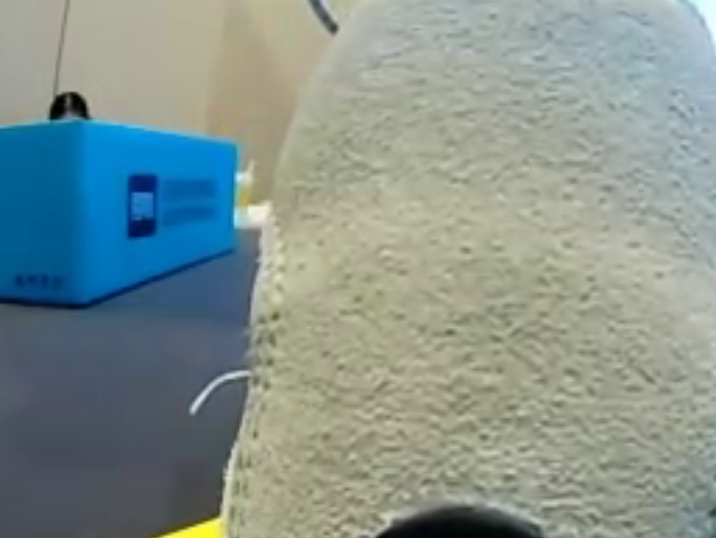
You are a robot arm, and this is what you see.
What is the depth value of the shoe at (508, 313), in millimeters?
The camera sees the shoe at (508, 313) at a depth of 56 millimeters.
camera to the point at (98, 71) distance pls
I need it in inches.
The distance between the lens and the point at (98, 71) is 92.5 inches.
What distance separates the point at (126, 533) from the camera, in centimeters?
The point at (126, 533) is at a depth of 15.2 centimeters.
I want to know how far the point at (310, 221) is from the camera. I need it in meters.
The z-distance from the camera to the point at (310, 221) is 0.067 meters.
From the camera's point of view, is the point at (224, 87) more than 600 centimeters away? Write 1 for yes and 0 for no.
0
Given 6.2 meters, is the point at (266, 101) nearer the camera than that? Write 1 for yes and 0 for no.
1
